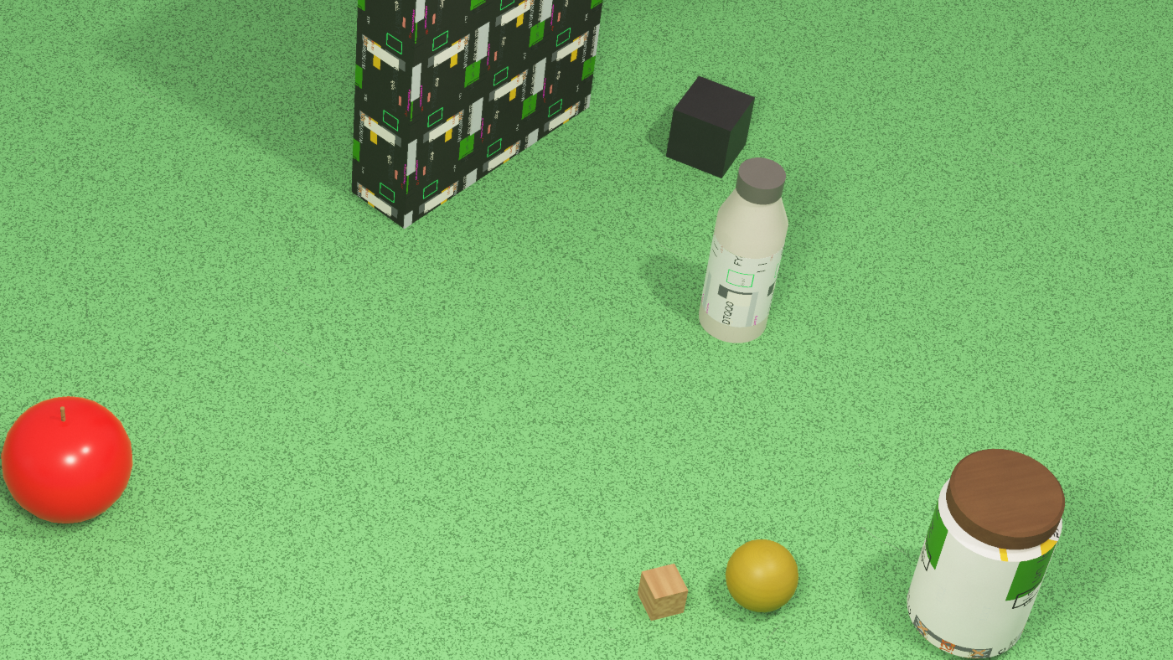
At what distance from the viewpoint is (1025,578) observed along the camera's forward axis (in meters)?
1.266

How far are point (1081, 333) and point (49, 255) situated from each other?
69.1cm

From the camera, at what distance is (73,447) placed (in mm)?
1282

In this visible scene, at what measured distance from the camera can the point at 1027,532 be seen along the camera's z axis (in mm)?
1241

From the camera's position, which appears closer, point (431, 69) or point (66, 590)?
point (66, 590)

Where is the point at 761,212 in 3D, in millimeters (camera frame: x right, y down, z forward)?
(110, -74, 1413)

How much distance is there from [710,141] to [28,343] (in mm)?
489

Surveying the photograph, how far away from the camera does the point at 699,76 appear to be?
1608 millimetres

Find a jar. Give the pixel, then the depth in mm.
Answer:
[986, 553], 1251 mm

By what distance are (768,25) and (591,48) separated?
195 millimetres

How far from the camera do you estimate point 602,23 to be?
5.619 feet

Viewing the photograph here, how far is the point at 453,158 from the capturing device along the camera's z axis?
1531 millimetres

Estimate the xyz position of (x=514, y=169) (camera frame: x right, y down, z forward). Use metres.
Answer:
(-0.050, -0.113, 1.585)

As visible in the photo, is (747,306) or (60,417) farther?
(747,306)

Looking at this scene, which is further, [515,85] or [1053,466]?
[515,85]

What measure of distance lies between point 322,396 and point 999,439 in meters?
0.434

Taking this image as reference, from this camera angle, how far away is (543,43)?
1.540 m

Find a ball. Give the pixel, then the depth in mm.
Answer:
(762,575), 1301 mm

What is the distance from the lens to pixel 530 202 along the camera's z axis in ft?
5.128
